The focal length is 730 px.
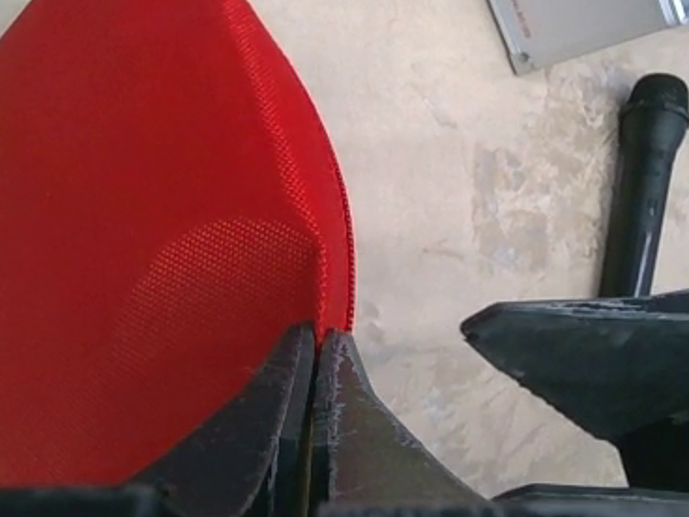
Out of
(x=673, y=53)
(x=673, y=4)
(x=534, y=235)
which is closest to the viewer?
(x=673, y=4)

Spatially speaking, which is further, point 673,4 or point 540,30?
point 540,30

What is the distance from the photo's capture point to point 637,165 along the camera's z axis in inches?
20.64

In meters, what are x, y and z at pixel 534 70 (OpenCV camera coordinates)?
(0.125, -0.124, 0.472)

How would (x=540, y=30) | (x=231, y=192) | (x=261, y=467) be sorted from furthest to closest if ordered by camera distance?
(x=540, y=30)
(x=231, y=192)
(x=261, y=467)

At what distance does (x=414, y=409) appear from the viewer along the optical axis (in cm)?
41.9

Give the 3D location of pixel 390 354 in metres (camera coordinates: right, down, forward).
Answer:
(0.026, 0.053, 0.410)

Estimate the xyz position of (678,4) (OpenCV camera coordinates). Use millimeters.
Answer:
(181, -138, 384)

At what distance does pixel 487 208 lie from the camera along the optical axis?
46.2 cm

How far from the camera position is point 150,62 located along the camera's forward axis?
0.589ft

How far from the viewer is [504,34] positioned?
473 millimetres

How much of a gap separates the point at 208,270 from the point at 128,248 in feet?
0.077

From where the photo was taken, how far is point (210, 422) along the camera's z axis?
0.314 ft

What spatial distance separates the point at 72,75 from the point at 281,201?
8.0cm

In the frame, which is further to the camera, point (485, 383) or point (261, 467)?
point (485, 383)

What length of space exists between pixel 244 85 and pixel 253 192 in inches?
1.12

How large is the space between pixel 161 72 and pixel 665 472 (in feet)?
0.555

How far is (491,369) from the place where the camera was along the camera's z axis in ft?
1.504

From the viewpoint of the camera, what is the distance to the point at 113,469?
161 millimetres

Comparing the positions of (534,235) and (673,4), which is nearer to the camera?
(673,4)

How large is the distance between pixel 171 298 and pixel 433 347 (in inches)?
11.39

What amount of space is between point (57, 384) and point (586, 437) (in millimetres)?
426

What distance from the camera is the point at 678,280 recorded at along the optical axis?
59.4 cm
